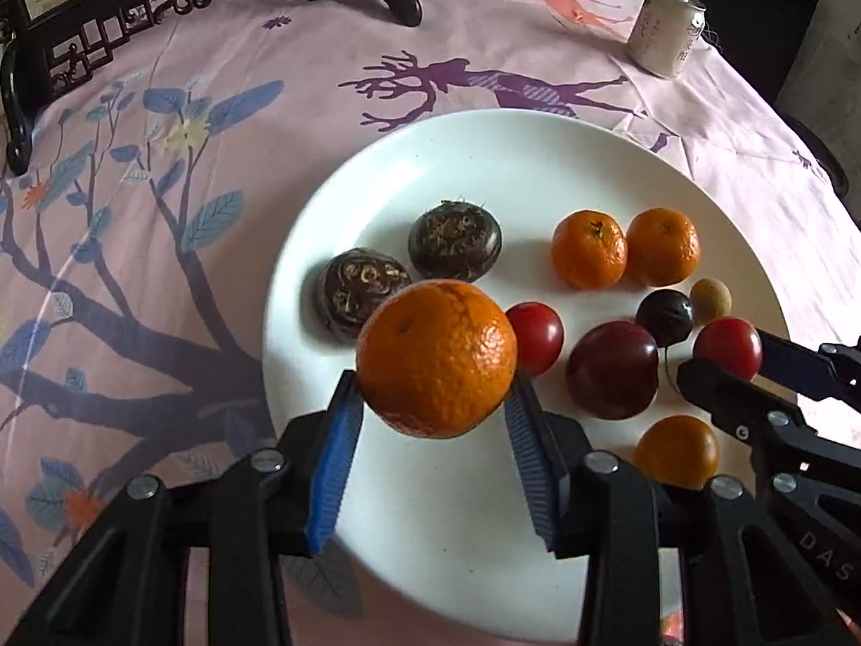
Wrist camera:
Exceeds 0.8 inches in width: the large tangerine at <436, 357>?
Yep

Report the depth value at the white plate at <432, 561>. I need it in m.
0.122 meters

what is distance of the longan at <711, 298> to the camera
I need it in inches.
7.4 inches

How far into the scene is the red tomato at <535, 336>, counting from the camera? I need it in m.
0.161 meters

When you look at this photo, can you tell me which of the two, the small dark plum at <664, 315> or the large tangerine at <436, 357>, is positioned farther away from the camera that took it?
The small dark plum

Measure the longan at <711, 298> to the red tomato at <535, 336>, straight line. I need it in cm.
10.7 centimeters

